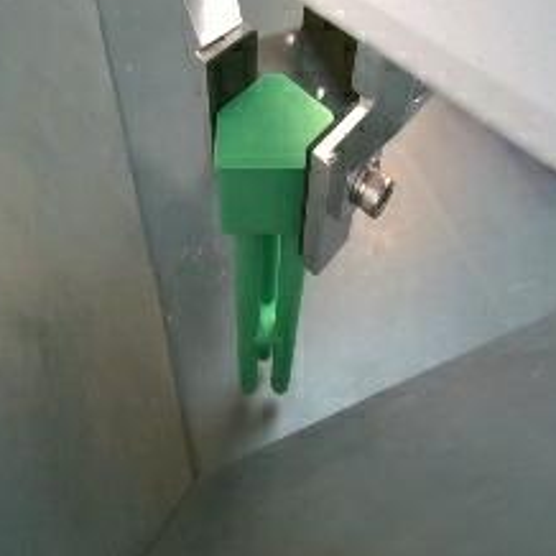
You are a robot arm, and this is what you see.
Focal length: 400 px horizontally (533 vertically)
I'd like to know how much farther the spot at <151, 151> is than the spot at <442, 424> from where the camera is. Measure in centimetres. Format: JSON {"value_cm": 14.0}
From the spot at <376, 238>, how far is the spot at <49, 197>? Measure in centimetres. Format: JSON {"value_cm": 24.9}
Which one's further back, the spot at <363, 511> or the spot at <235, 75>? Format: JSON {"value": "spot at <363, 511>"}
Which one is farther, camera-wise: the spot at <376, 238> or the spot at <547, 524>? Format: JSON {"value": "spot at <376, 238>"}
